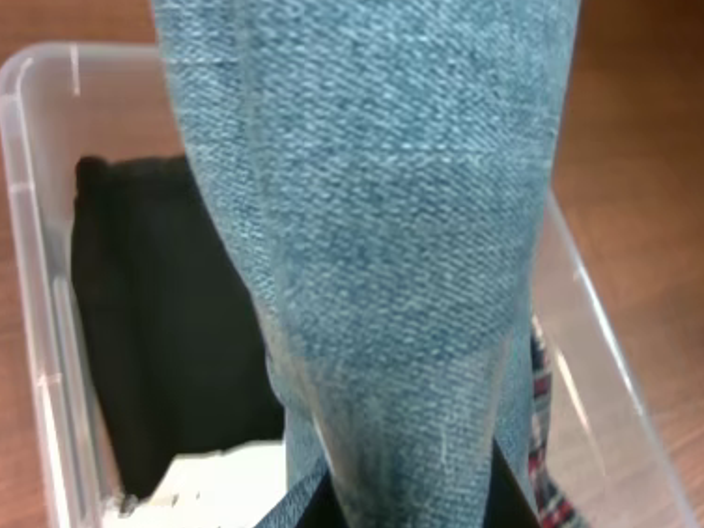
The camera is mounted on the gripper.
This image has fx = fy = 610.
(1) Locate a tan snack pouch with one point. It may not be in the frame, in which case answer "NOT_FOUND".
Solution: NOT_FOUND
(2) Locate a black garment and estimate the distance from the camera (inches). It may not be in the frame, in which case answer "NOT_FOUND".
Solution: (163, 319), 13 inches
